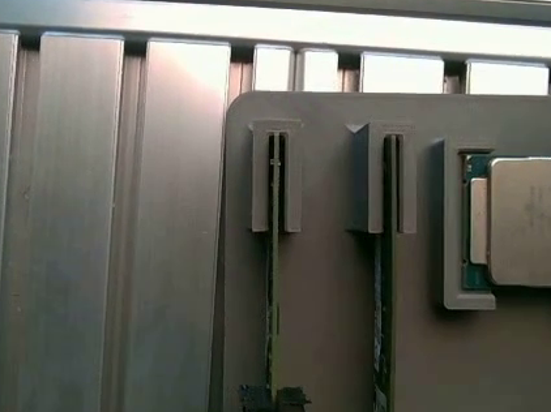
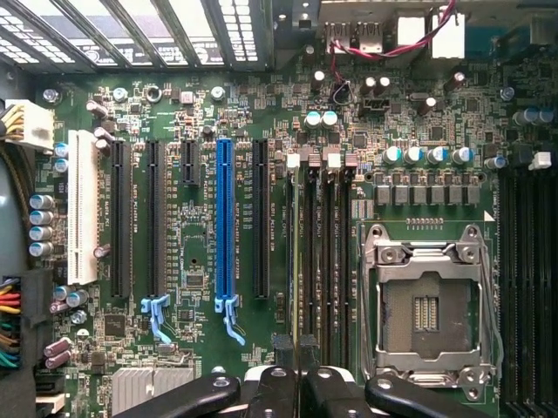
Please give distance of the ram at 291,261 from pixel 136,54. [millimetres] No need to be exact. 142
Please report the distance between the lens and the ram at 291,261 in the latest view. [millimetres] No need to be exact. 198
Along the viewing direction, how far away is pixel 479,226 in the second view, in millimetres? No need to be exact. 200
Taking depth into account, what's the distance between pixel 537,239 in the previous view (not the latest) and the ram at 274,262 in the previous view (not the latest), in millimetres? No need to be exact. 88
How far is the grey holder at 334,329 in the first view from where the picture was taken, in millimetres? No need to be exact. 183
